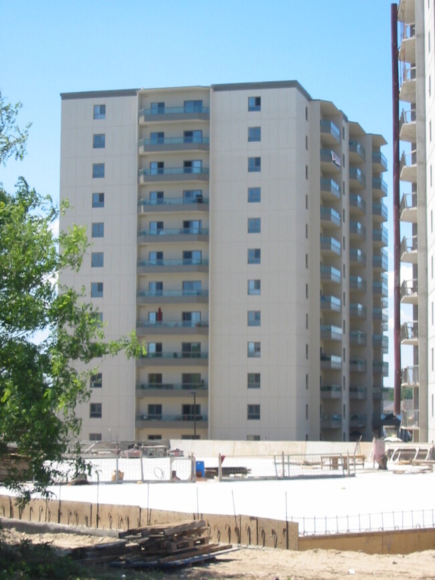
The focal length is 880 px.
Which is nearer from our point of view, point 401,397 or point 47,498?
point 47,498

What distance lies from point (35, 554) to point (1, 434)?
4.28 metres

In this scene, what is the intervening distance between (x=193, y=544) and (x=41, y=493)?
5.05 metres

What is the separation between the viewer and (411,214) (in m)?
60.8

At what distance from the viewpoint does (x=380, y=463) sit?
4675 cm

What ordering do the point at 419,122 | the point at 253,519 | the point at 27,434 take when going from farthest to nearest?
the point at 419,122
the point at 253,519
the point at 27,434

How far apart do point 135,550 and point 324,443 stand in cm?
3850

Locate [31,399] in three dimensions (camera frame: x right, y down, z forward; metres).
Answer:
(-4.28, 2.52, 20.27)

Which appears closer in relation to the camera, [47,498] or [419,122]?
[47,498]

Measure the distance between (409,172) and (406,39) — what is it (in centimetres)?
1064

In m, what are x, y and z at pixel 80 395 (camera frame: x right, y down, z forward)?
(-3.47, 2.68, 22.39)

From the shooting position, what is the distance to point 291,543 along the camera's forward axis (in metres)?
23.7

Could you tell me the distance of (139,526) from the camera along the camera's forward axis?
26.8m

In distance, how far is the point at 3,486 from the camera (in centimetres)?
2158

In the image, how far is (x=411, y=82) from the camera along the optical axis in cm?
6156

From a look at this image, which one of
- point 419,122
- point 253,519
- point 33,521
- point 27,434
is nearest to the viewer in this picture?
point 27,434

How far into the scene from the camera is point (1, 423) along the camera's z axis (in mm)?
19641

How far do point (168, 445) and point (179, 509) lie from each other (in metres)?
36.7

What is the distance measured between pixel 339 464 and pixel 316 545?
2610 centimetres

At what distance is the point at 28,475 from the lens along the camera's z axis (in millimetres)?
20703

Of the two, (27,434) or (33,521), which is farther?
(33,521)

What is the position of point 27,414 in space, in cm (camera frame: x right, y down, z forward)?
(-425, 279, 1977)

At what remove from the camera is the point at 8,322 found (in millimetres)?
20922
